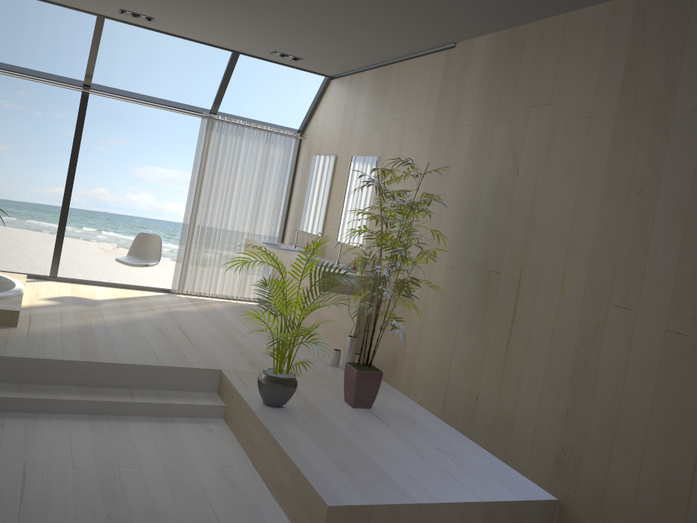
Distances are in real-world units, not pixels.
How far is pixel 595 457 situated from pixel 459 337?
4.46 ft

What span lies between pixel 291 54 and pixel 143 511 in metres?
4.70

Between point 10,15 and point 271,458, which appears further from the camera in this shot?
point 10,15

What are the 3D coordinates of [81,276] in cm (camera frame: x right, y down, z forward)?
(-677, 37, 1696)

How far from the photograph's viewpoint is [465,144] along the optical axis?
4.84m

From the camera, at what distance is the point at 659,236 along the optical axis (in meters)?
3.24

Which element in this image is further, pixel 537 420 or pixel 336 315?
pixel 336 315

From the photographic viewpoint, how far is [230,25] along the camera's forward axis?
19.1 ft

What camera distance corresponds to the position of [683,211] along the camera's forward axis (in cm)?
313

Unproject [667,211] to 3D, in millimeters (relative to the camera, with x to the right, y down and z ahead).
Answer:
(1543, -241, 3212)

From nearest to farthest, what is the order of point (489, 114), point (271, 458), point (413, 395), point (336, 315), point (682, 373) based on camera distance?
point (682, 373) < point (271, 458) < point (489, 114) < point (413, 395) < point (336, 315)

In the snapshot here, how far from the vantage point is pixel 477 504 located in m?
3.43

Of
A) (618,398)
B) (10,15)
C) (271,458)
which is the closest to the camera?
(618,398)

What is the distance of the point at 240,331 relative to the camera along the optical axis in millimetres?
6354

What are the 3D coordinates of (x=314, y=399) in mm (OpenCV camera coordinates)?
(-231, 940, 4627)

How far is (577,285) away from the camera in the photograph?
3696mm

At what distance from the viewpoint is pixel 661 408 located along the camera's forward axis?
3140 mm

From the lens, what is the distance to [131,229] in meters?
17.2

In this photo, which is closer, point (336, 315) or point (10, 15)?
point (336, 315)

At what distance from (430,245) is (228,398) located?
1.85 m

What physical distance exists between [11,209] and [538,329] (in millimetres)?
15298

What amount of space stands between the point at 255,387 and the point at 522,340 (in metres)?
1.84

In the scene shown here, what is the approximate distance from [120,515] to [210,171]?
4.94 meters
